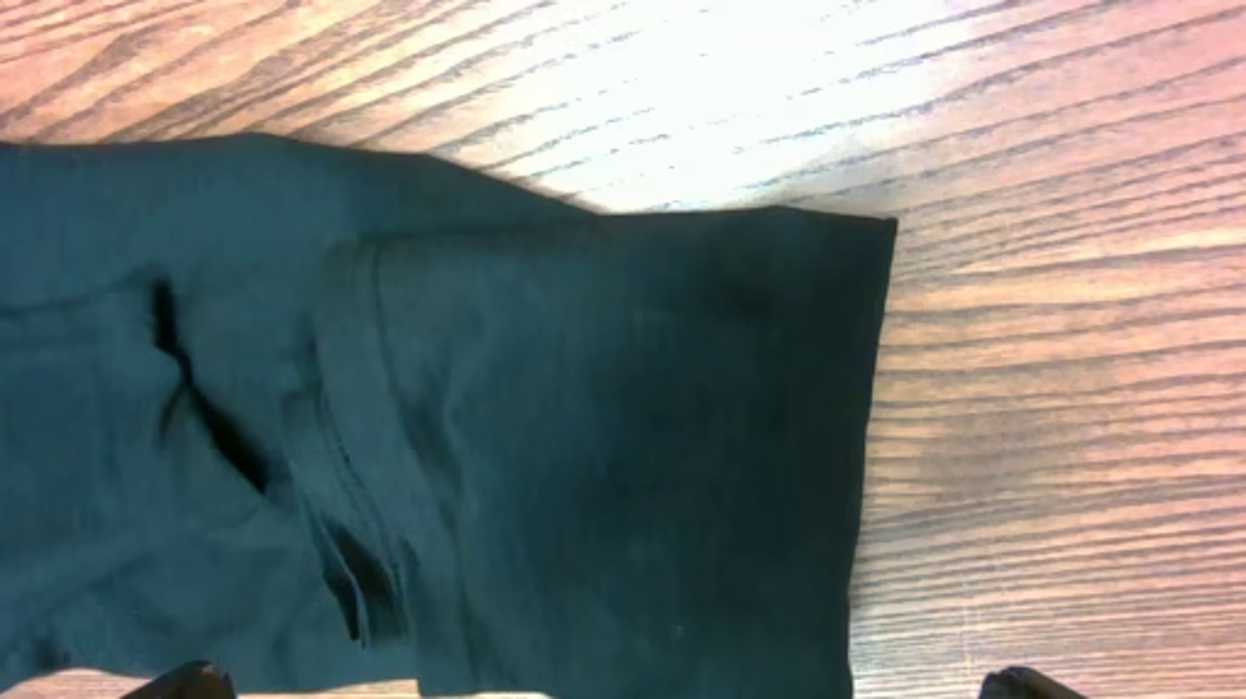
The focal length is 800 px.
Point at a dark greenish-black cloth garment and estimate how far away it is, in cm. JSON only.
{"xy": [326, 419], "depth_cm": 23.9}
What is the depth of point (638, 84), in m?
0.23
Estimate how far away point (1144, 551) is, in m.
0.24
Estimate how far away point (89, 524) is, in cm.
26.3
